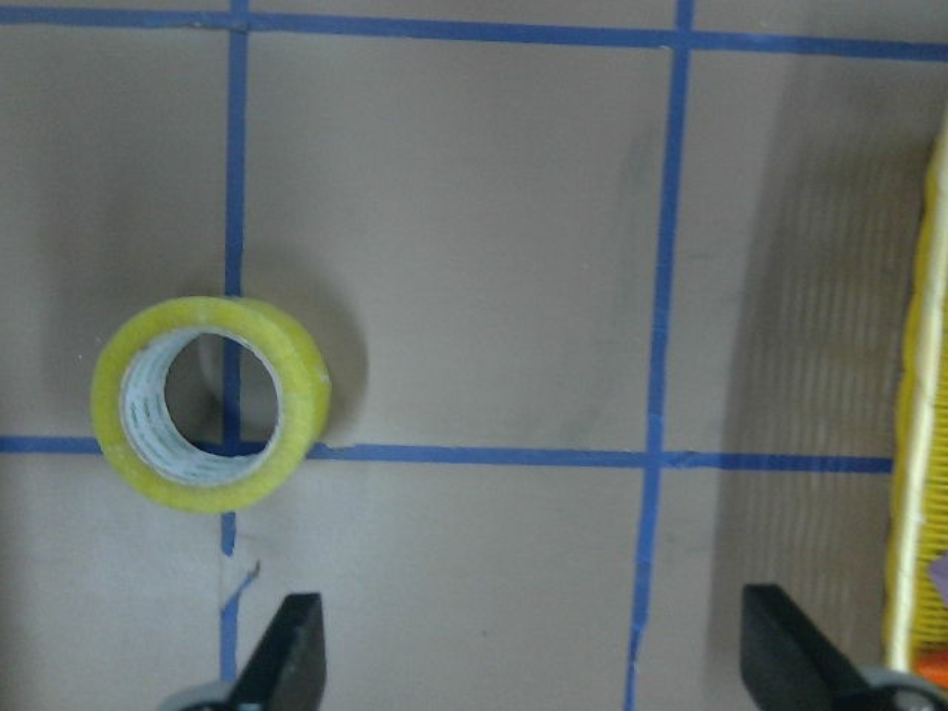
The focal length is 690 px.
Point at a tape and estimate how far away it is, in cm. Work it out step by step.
Pixel: (179, 474)
Endpoints: (91, 404), (328, 404)
Apparent span = 328 - 91 = 237 px
Physical span ~ 11.5 cm
Depth = focal length * physical span / apparent span = 690 * 11.5 / 237 = 33.5 cm
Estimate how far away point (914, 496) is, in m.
0.328
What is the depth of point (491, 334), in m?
0.388
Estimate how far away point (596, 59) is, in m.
0.373
